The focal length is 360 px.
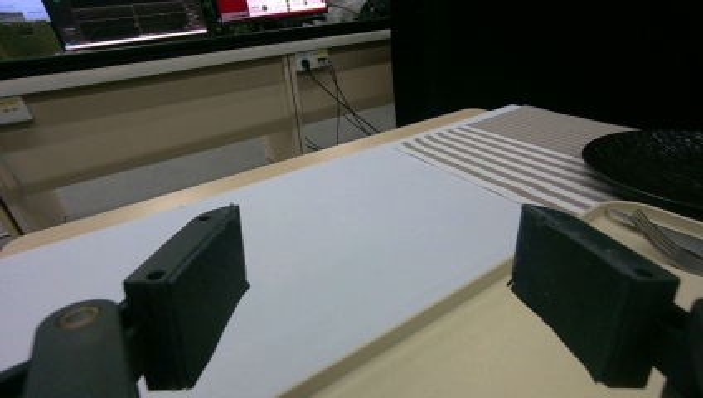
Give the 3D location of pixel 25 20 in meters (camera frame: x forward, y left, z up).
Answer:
(1.400, 1.269, 0.695)

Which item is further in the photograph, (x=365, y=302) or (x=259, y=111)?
(x=259, y=111)

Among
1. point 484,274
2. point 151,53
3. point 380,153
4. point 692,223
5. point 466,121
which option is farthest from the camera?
point 151,53

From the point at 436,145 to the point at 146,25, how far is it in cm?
167.3

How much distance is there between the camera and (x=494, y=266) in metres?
0.272

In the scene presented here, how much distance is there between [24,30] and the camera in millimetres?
1403

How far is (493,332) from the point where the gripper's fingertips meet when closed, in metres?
0.164

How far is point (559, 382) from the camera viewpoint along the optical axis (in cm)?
19.8

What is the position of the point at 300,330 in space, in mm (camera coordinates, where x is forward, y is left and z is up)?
(243, 33, -90)

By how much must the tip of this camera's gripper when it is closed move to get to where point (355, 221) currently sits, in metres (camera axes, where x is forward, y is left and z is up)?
(0.250, 0.005, -0.017)

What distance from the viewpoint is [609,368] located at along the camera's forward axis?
0.068 m

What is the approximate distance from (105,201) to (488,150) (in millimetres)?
2044

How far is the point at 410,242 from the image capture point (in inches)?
12.79

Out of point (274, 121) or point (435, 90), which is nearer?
point (435, 90)

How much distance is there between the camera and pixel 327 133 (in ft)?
6.064

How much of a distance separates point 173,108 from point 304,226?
1.292 meters

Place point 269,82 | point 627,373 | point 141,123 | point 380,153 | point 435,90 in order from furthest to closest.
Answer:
point 269,82, point 141,123, point 435,90, point 380,153, point 627,373

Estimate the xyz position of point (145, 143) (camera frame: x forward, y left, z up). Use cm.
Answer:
(141.6, 81.2, 21.7)

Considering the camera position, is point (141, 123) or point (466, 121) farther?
point (141, 123)

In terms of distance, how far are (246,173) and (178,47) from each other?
1019 millimetres

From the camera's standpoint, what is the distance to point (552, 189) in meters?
0.394

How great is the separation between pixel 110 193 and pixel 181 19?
975 mm

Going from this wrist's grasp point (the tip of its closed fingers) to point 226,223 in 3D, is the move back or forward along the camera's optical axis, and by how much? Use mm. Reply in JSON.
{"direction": "back", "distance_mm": 25}

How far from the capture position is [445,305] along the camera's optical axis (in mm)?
245

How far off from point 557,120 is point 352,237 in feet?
1.484

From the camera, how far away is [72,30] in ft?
4.891

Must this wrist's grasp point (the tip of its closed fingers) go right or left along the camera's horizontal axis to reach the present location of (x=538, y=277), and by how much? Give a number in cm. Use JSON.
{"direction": "right", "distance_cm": 3.6}
